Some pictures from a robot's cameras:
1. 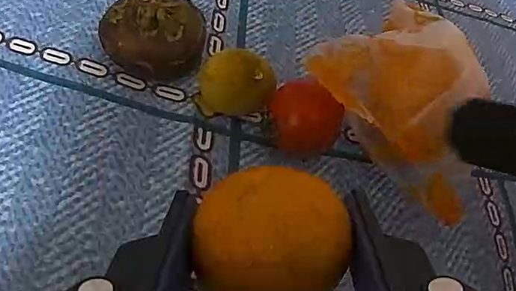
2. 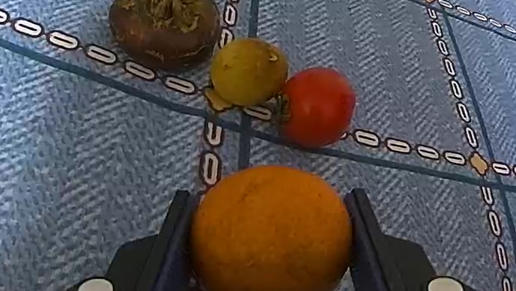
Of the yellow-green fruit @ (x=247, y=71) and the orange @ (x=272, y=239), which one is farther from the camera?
the yellow-green fruit
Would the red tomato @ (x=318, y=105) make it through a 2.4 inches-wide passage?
yes
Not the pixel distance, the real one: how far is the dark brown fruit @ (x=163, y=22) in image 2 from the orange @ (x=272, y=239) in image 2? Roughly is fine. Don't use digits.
four inches
